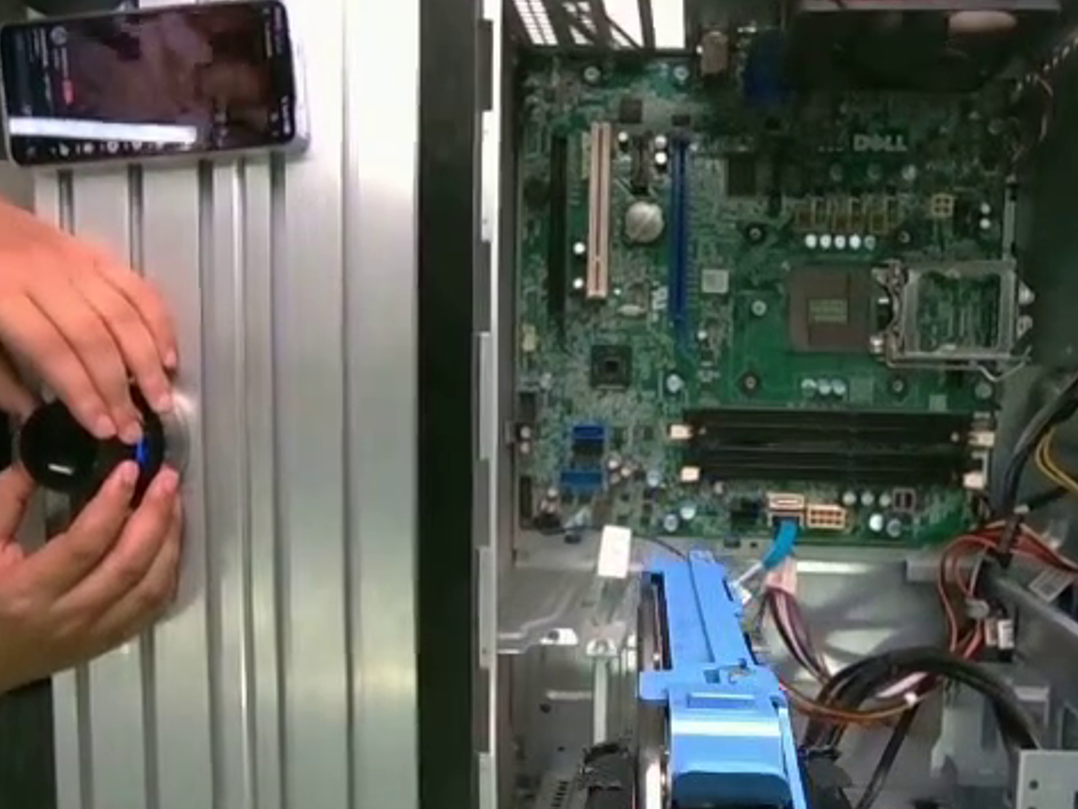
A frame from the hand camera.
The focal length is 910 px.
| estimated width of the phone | 76 millimeters. |
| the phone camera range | 473 millimeters. |
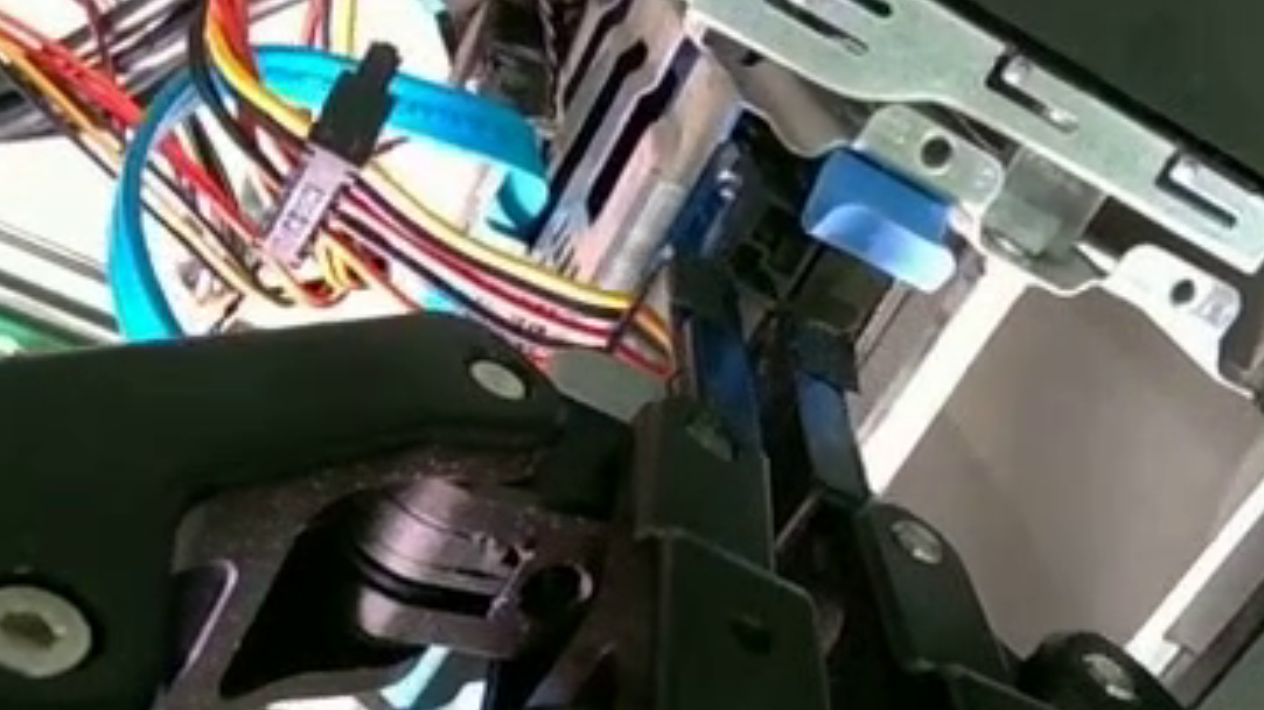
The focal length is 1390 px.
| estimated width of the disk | 10 millimeters. |
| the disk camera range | 149 millimeters. |
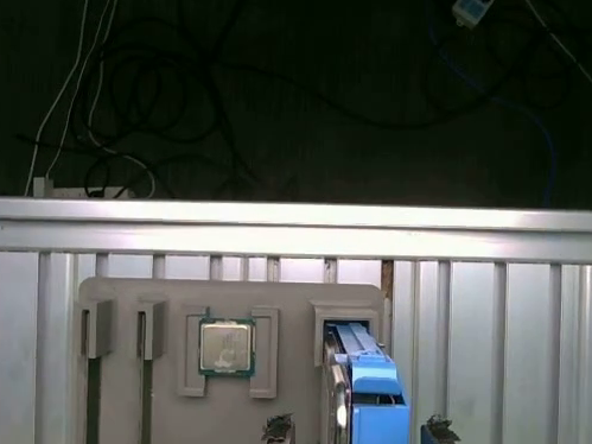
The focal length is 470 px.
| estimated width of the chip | 37 millimeters. |
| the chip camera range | 306 millimeters. |
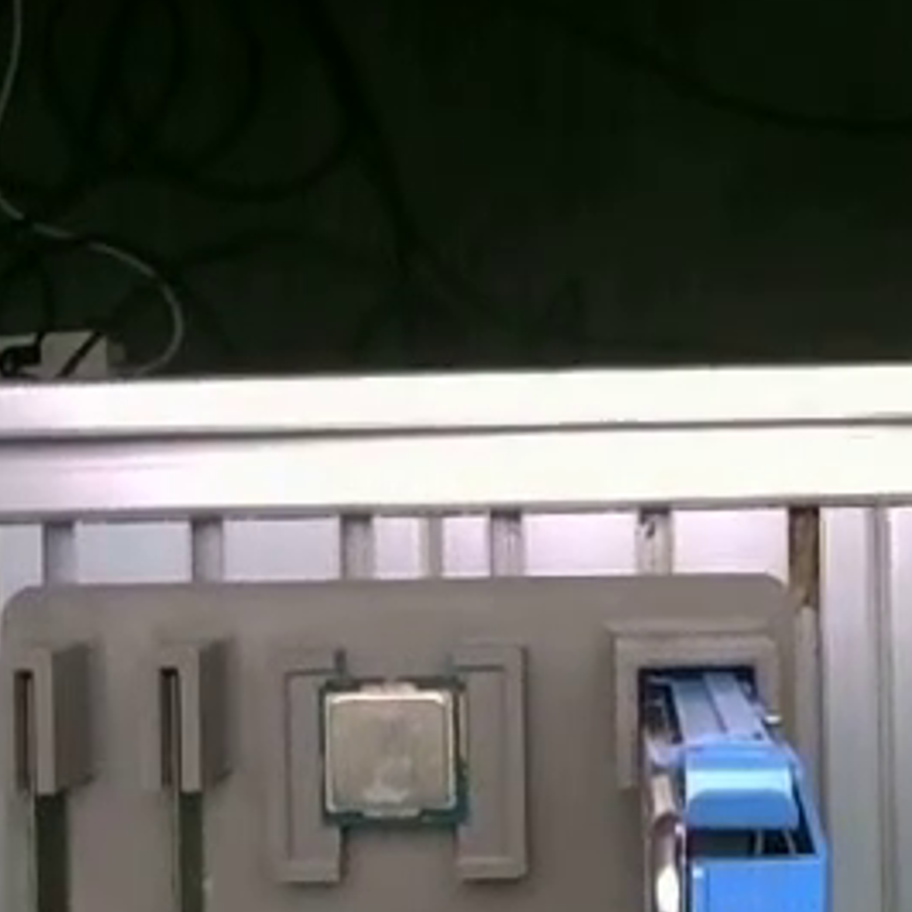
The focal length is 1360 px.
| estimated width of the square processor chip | 34 millimeters. |
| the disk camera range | 201 millimeters. |
